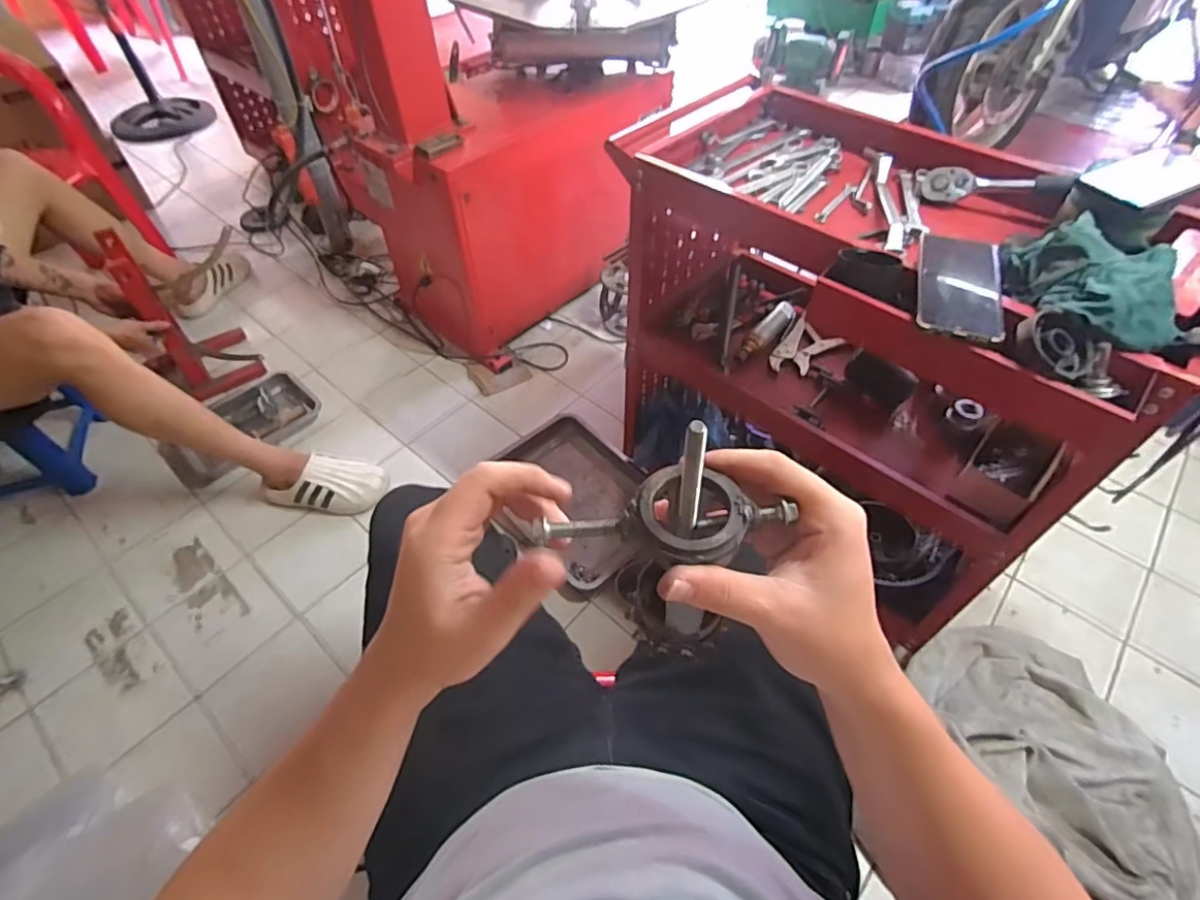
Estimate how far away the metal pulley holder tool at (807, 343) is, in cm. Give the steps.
Edges: (808, 322), (771, 370)
Real span parallel to the image plane: about 10.9 cm
Span in pixels = sqrt((808 - 771)^2 + (370 - 322)^2) = 61 px
Focal length: about 580 px
Distance from the camera = focal length * real span / span in pixels = 580 * 10.9 / 61 = 103.6 cm
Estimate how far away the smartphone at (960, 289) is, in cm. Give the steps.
Edges: (961, 239), (961, 338)
Real span parallel to the image plane: about 10.2 cm
Span in pixels = 338 - 239 = 99 px
Distance from the camera = focal length * real span / span in pixels = 580 * 10.2 / 99 = 59.8 cm
